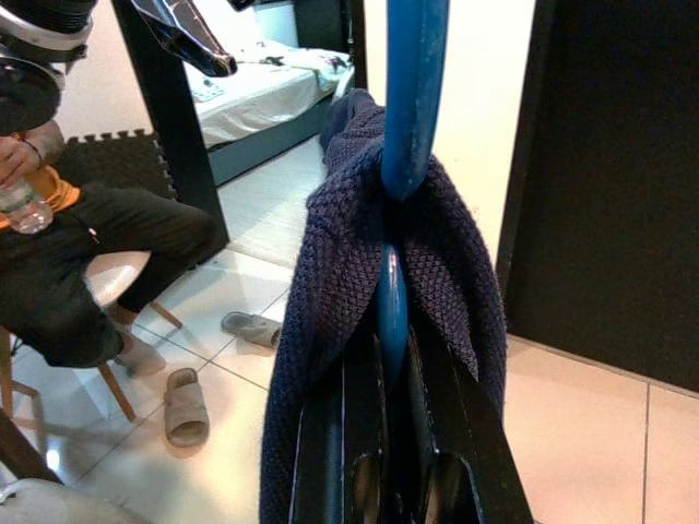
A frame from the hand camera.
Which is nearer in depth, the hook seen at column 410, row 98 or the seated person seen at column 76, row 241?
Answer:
hook
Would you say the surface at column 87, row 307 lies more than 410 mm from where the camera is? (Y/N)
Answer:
Y
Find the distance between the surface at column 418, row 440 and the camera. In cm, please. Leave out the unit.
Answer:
6.9
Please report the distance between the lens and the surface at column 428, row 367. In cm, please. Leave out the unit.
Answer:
7.5
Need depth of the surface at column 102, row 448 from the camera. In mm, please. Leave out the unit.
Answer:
1057
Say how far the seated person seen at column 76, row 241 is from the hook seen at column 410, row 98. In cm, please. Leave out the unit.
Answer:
108.3
